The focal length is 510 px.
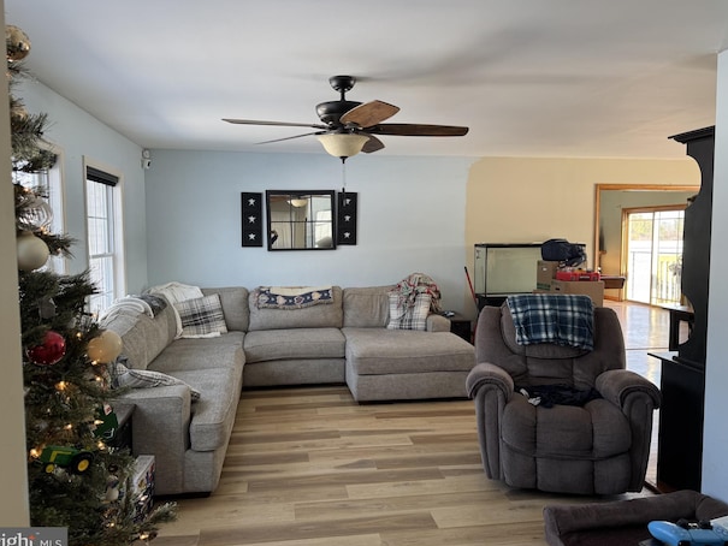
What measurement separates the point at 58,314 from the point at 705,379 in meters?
2.85

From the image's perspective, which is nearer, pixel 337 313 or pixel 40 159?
pixel 40 159

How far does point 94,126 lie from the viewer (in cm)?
373

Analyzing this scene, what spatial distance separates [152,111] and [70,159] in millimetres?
678

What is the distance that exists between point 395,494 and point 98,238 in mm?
3077

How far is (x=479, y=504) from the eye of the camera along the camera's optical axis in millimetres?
2692

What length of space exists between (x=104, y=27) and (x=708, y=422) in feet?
11.0

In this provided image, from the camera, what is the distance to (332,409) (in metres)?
4.12

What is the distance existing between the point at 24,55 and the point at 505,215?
17.8 feet

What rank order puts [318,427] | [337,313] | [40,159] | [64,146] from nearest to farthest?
[40,159] → [64,146] → [318,427] → [337,313]

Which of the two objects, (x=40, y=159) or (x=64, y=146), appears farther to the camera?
(x=64, y=146)

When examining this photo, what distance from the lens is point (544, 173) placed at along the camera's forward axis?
19.9ft

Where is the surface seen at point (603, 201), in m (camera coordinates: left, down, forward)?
(-4.57, -1.37, 9.69)

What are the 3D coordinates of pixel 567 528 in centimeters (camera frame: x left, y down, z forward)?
(-86, 109, 216)

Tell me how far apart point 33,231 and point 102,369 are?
411mm

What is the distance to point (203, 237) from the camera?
5471 mm

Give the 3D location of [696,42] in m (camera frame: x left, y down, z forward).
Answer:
(-1.55, -1.08, 2.37)

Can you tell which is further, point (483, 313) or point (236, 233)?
point (236, 233)

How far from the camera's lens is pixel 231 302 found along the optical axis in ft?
17.1

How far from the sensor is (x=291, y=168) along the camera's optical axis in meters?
5.57

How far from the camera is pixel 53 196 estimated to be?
3006 mm

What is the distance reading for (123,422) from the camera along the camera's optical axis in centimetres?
249

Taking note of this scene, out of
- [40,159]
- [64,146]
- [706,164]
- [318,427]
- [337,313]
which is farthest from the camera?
[337,313]
